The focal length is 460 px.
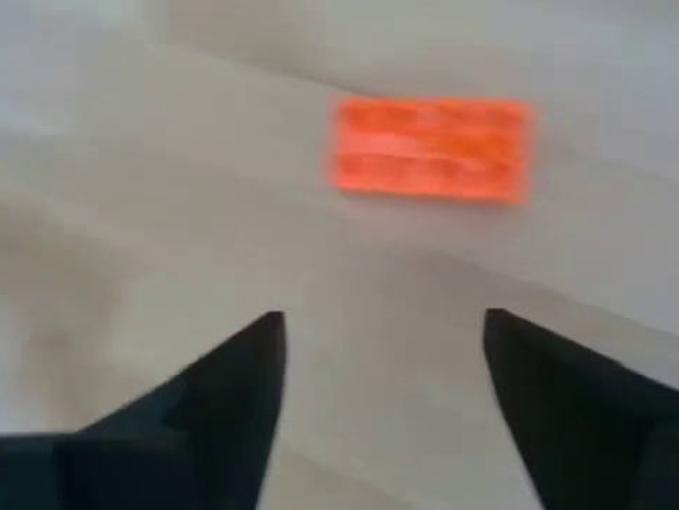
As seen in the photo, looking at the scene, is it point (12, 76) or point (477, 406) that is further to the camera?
point (12, 76)

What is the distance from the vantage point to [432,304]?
162 millimetres

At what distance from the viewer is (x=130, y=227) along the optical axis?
0.635 feet

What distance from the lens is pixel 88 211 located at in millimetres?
199

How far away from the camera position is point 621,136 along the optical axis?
5.76 inches

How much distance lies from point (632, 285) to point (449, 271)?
0.189ft

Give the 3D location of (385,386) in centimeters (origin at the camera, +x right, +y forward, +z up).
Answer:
(1.6, 16.5, -4.7)

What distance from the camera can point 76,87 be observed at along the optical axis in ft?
0.673

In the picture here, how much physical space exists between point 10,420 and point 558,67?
0.891ft

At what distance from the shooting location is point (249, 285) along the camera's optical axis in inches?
7.08

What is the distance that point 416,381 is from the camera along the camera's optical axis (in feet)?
0.533

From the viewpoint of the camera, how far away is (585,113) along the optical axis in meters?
0.149

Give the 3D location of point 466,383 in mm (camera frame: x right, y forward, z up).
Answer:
(44, 158, -44)

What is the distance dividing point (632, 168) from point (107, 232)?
0.200 m

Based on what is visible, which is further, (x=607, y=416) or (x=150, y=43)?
(x=150, y=43)

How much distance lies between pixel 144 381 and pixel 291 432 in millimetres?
68

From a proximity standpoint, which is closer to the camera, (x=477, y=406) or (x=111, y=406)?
(x=477, y=406)
